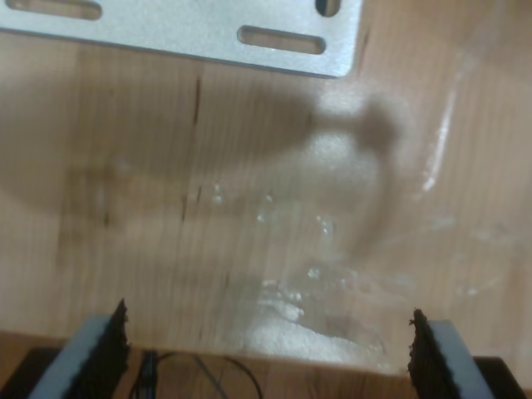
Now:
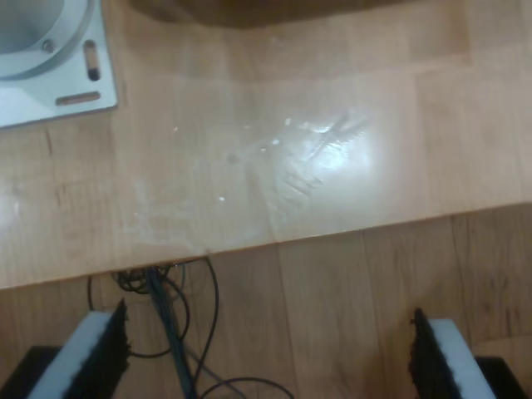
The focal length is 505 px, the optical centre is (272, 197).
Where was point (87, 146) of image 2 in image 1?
[265, 134]
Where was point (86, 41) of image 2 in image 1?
out of view
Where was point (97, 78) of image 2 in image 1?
[329, 12]
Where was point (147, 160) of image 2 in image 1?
[359, 193]
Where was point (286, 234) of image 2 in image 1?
out of view
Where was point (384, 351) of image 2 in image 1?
hidden
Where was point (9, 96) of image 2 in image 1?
out of view
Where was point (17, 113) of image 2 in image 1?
[158, 26]
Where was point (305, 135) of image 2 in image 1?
out of view
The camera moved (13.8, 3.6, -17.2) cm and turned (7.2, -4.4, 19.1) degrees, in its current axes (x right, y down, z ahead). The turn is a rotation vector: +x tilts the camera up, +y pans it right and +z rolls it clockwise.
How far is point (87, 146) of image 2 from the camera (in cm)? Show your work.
Match in image 1: (265, 134)
Lens distortion: small
With the camera's turn undone = (265, 134) rotated by (-7.2, 4.4, -19.1) degrees = (293, 196)
Disparity in x = 293 - 87 = 206 px
Pixels from centre = 293 - 272 = 21 px
Depth = (focal length × move right - pixels from centre × move ahead) / disparity = (505 × 13.8 - 21 × (-17.2)) / 206 = (6969 - (-361.2)) / 206 = 7330.2 / 206 = 35.6 cm
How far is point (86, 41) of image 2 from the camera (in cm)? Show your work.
Match in image 1: out of view, so can't triangulate
Depth ≈ 36.0 cm
